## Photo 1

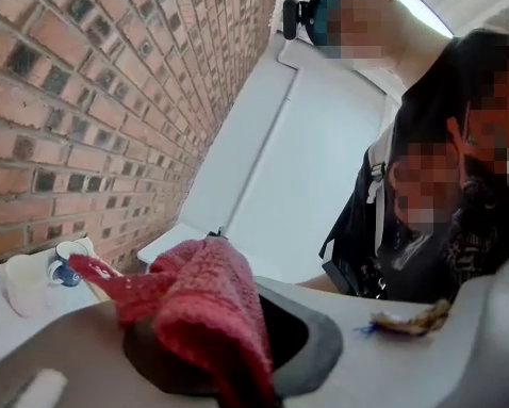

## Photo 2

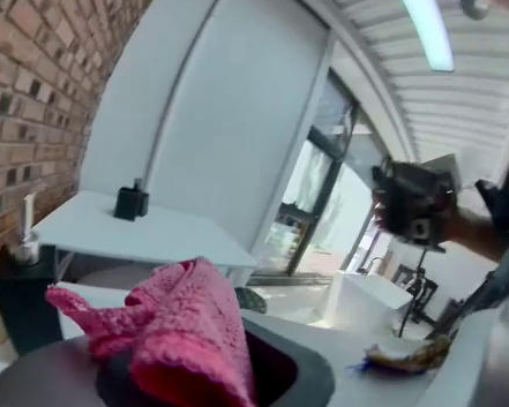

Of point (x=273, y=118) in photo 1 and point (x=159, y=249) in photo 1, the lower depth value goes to point (x=159, y=249) in photo 1.
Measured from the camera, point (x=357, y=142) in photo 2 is 2370 mm away.
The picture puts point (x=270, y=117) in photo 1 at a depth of 1173 mm.
